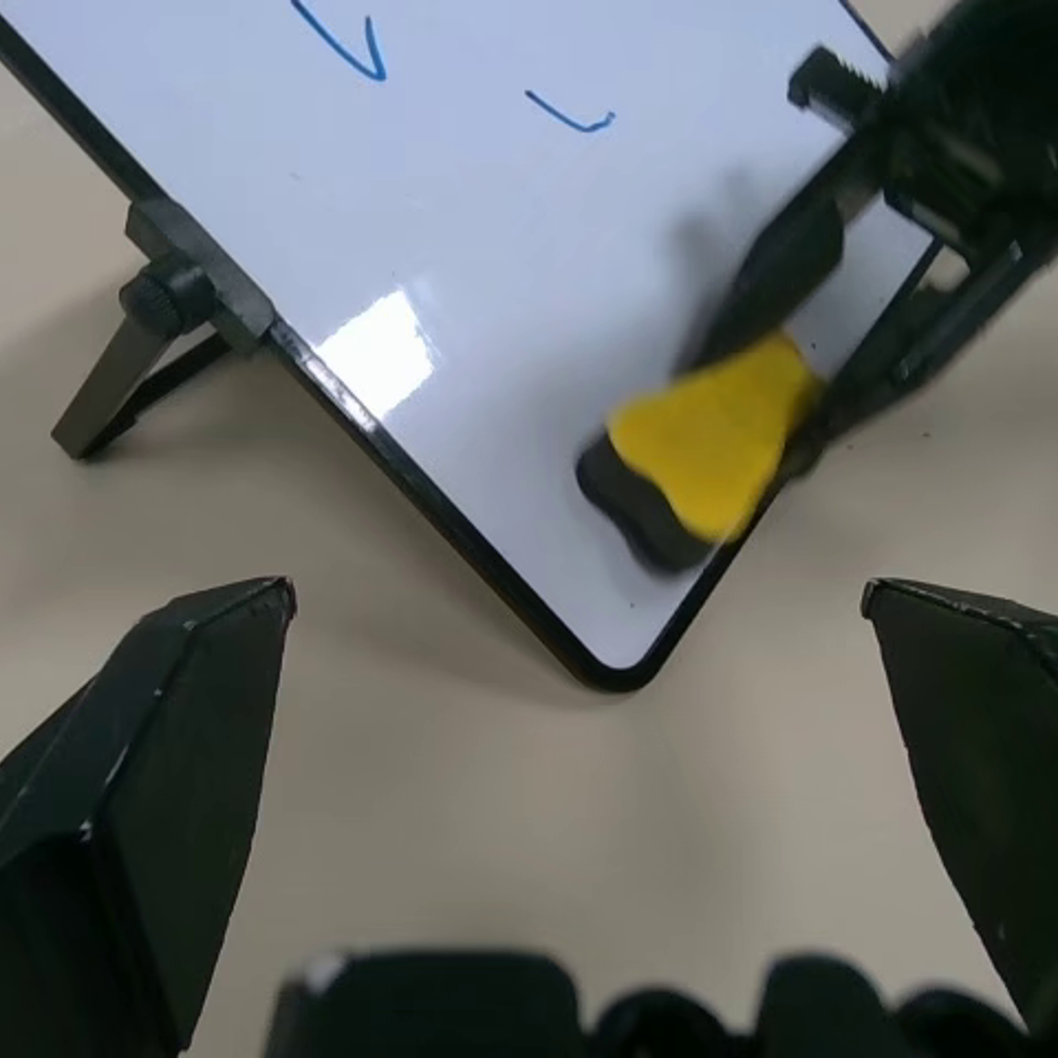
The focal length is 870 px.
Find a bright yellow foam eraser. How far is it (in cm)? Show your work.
Pixel: (704, 439)
Edge pixels: (690, 375), (766, 489)
Size in the image = sqrt((766 - 690)**2 + (489 - 375)**2) = 137 px
Real size ~ 3.0 cm
Depth = focal length * real size / size in the image = 870 * 3.0 / 137 = 19.1 cm
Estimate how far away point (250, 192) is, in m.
0.184
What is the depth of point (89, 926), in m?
0.061
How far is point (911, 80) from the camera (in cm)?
18.0
